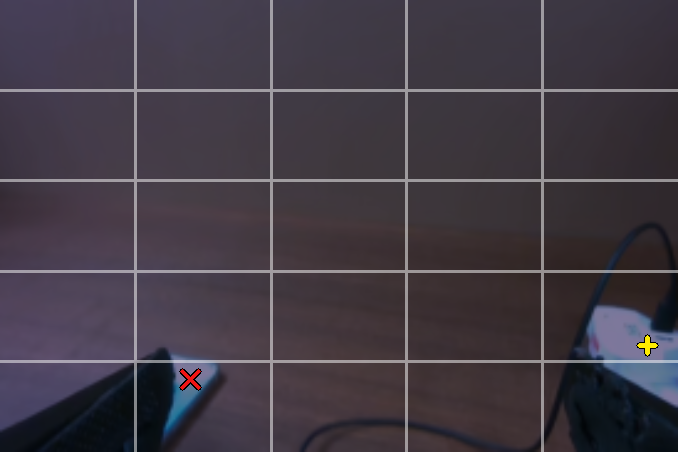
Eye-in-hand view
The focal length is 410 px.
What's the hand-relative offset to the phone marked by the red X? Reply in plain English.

6.1 in left, 7.6 in down and 7.4 in forward in the gripper frame.

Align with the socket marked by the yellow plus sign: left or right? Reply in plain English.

Right, as far as I can tell.

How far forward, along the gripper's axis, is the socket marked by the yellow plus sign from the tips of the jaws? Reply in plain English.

Around 6.8 in forward.

